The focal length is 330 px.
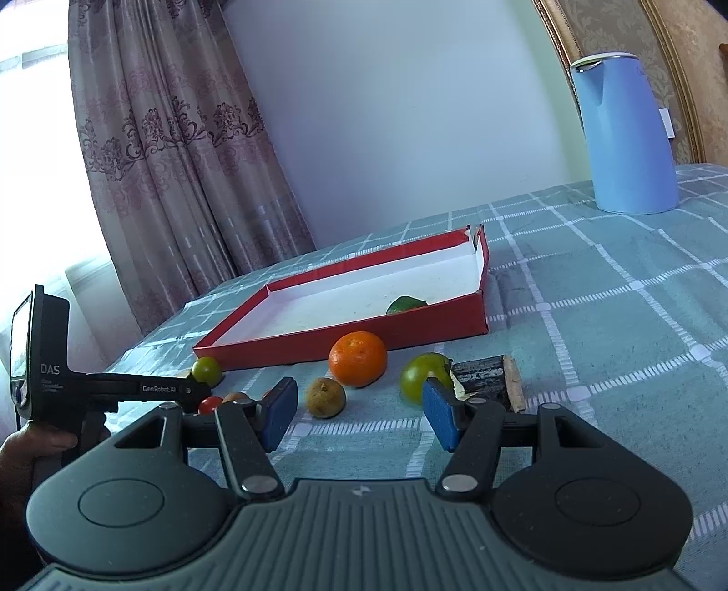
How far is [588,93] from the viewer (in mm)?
324

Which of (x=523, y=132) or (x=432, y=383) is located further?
(x=523, y=132)

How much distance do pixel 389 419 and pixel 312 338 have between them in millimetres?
114

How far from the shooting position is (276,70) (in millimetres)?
1211

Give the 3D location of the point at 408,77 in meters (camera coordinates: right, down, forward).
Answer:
(0.173, -0.798, 1.008)

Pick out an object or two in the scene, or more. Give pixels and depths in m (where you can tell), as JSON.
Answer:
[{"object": "blue kettle", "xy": [624, 136], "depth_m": 0.313}, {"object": "green tomato", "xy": [421, 378]}, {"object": "brown longan", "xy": [326, 398], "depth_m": 0.220}]

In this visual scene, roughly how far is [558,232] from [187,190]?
1.147 metres

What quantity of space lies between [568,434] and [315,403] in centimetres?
17.5

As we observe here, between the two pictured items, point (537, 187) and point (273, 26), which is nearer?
point (537, 187)

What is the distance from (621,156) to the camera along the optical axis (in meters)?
0.331

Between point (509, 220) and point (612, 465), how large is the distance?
0.512 m

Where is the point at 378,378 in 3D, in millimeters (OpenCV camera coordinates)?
(14, 57, 251)

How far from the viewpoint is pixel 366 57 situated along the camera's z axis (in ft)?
3.385

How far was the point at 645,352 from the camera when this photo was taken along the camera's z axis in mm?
154

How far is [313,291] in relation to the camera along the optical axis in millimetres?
491

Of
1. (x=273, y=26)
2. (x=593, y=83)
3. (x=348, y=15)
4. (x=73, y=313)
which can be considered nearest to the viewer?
(x=593, y=83)

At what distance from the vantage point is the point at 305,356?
1.011 ft

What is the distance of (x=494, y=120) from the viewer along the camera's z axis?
947 mm
